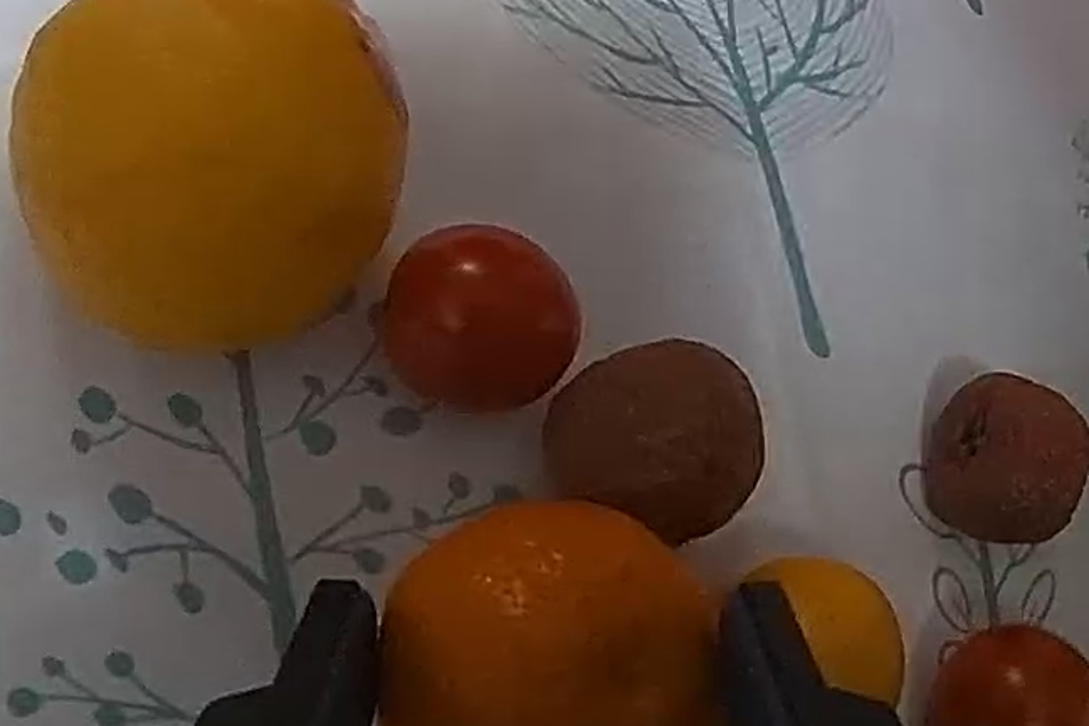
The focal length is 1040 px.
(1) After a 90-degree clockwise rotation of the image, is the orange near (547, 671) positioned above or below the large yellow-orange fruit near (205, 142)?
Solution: Below
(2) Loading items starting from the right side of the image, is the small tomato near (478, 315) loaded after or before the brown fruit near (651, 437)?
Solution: After
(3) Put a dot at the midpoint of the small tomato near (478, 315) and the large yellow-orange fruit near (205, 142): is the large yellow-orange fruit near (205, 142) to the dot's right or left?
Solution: Left
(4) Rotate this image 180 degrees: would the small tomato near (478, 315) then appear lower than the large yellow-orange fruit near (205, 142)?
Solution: No
